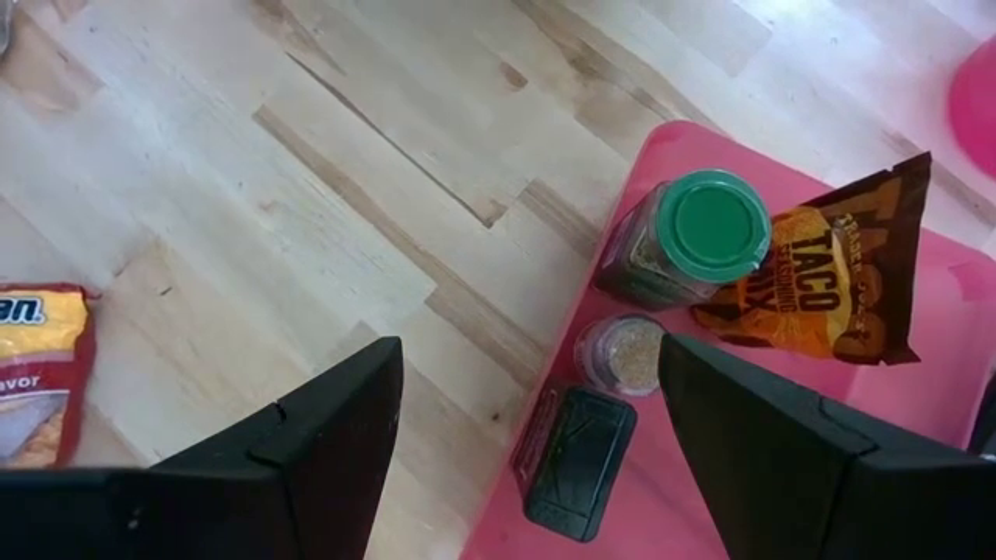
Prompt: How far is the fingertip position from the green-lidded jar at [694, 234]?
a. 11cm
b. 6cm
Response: a.

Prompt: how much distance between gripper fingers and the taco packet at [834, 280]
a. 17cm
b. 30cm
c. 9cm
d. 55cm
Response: a.

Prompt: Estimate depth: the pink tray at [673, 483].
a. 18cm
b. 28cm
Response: b.

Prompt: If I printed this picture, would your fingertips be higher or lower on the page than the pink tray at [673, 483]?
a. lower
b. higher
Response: b.

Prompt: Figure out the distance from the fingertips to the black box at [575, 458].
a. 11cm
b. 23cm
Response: a.

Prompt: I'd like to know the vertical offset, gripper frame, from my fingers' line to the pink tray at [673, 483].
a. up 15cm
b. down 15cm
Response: b.

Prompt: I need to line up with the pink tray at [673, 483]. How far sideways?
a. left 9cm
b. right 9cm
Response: b.

